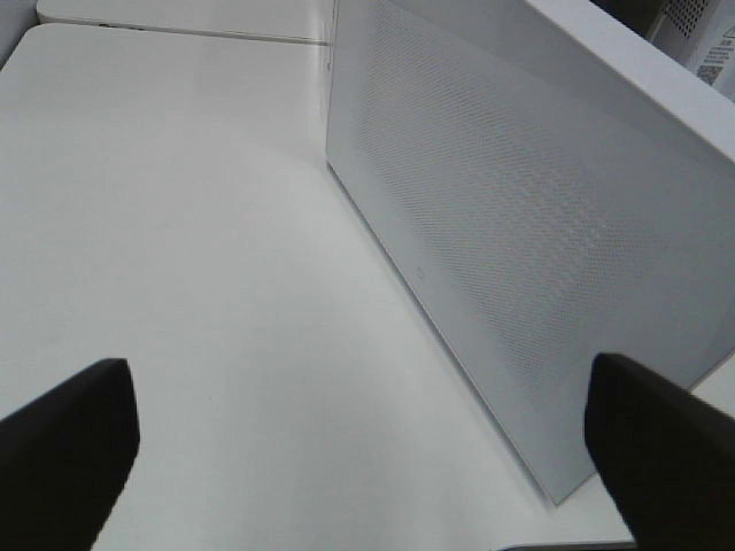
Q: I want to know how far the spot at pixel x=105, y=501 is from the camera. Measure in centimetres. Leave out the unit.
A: 10.7
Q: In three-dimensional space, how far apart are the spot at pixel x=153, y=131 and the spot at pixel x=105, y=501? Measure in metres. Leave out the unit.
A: 0.492
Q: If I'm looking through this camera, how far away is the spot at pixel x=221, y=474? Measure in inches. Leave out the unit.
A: 13.5
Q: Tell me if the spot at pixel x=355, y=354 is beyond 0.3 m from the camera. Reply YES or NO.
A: YES
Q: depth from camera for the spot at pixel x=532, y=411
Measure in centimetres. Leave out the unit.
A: 33.6
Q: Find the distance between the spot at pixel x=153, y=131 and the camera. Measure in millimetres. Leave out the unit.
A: 545
